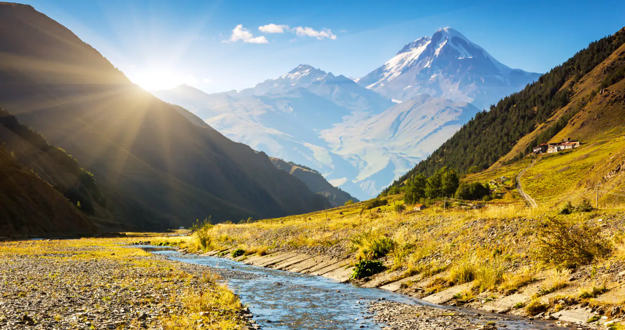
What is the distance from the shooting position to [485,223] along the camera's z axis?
93.1 ft

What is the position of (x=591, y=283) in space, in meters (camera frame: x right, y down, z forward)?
(11.53, 4.88, 16.73)

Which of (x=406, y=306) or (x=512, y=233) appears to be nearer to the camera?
(x=406, y=306)

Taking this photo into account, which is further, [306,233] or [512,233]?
[306,233]

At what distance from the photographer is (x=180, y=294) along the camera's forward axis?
2062cm

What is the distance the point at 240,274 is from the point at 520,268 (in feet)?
68.1

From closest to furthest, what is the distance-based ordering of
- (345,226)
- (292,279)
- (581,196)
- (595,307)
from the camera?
(595,307) → (292,279) → (345,226) → (581,196)

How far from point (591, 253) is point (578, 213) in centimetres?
614

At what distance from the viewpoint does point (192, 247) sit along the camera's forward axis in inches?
2518

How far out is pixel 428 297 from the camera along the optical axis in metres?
21.5

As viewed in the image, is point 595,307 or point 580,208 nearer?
point 595,307

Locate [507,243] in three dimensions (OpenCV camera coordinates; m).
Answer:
(11.56, 4.63, 24.03)

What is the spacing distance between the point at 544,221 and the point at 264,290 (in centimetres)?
1669

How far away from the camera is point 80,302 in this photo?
17281 mm

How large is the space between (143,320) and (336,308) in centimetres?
889

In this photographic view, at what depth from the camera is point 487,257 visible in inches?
912

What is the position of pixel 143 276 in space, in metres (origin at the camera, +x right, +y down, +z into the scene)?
(-11.47, 7.54, 27.53)

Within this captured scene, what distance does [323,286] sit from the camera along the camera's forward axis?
2678 centimetres

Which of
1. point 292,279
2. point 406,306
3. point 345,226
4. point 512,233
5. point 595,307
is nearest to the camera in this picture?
point 595,307

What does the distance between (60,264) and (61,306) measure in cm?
1981

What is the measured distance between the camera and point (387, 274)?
27.2 m

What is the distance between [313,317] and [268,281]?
11.7 m

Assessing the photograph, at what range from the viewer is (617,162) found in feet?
236
